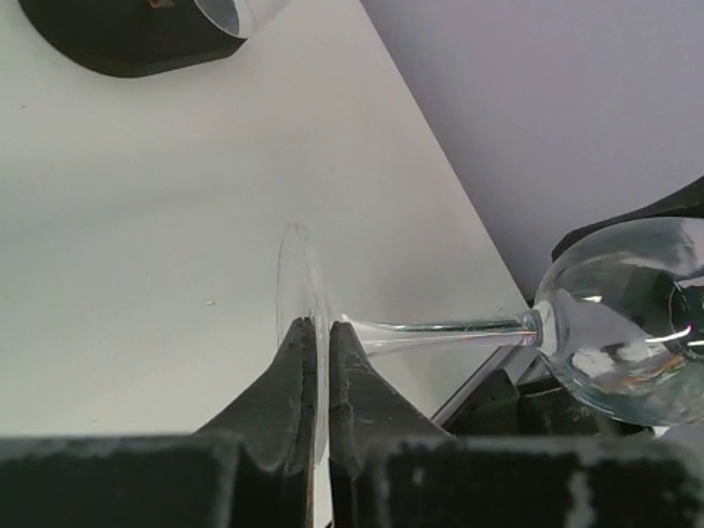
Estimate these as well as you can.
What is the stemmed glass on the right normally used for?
It is normally used for drinking wine or other drinks.
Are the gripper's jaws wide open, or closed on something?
Closed on something
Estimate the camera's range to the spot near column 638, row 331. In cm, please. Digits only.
17.4
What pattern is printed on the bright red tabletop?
The tabletop isn't bright red or patterned; it is plain and whitish.
